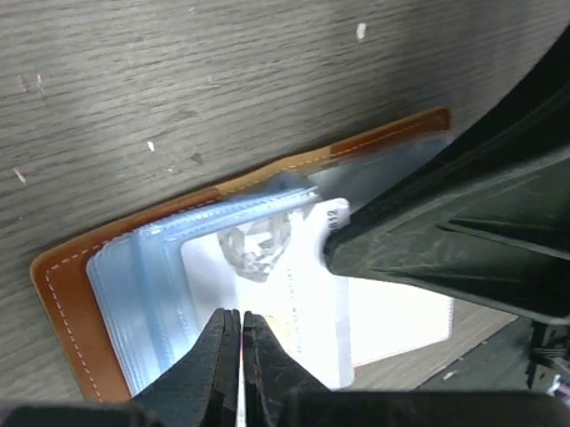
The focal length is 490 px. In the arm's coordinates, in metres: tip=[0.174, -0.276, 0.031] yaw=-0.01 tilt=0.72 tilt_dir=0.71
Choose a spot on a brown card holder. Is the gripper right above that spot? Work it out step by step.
Brown card holder: at (64, 289)
Spot straight below the gripper: (221, 307)
Gap right in the picture ≈ -0.044 m
Gap up in the picture ≈ 0.017 m
Picture right, in the arm's axes = (cos(yaw), sin(yaw)) = (cos(-0.01), sin(-0.01)) = (1.000, -0.010)
Picture up, in the arm's axes = (-sin(yaw), cos(yaw)) = (0.010, 1.000)
Move = gap right × picture right + gap up × picture up = -0.044 × (1.000, -0.010) + 0.017 × (0.010, 1.000) = (-0.044, 0.017) m
Target = tip + move = (0.174, -0.276) + (-0.044, 0.017) = (0.130, -0.259) m
Length of the move = √((-0.044)² + 0.017²) = 0.047 m
Lined up (within 0.02 m)? 0.047 ≥ 0.02, so no
